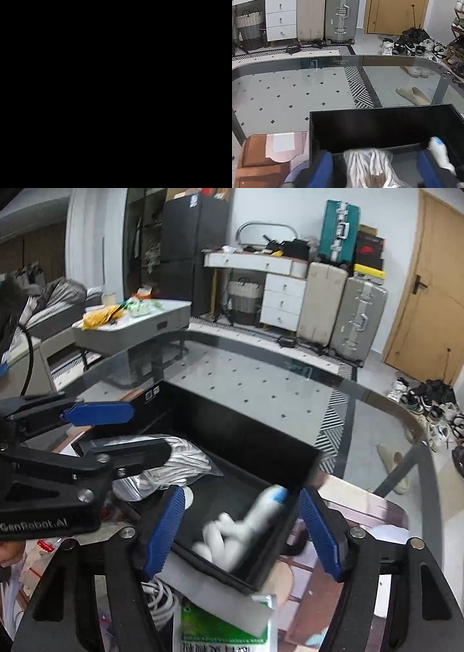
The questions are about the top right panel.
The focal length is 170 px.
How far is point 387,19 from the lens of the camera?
7.387ft

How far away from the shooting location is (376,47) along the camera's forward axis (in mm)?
1912

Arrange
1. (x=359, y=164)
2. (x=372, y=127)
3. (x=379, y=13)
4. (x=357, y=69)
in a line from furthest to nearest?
(x=379, y=13) → (x=357, y=69) → (x=372, y=127) → (x=359, y=164)

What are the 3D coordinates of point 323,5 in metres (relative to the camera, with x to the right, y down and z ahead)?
(-0.279, -0.917, 1.612)

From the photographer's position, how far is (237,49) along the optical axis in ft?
5.985

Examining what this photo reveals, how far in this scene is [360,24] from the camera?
2.269 m

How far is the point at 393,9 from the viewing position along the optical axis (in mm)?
2165

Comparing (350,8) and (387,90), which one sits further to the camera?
(350,8)

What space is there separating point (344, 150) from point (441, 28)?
7.896 feet

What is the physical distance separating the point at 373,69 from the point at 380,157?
0.328 meters

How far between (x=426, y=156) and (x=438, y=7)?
8.476ft

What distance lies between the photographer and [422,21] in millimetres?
2304

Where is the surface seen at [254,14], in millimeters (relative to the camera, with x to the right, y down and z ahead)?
(-1058, -875, 1539)

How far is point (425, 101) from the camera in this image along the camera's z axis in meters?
0.350

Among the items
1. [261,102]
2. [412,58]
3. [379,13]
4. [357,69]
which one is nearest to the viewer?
[261,102]

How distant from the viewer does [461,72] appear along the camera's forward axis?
2.998 ft

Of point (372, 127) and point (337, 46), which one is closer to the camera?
point (372, 127)

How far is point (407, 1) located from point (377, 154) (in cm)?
250.6

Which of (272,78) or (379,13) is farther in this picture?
(379,13)

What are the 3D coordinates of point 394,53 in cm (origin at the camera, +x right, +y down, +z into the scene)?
(43.9, -39.6, 158.6)

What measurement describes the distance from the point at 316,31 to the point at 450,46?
1.451 metres

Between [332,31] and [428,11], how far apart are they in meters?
1.532

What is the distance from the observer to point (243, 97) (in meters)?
0.352
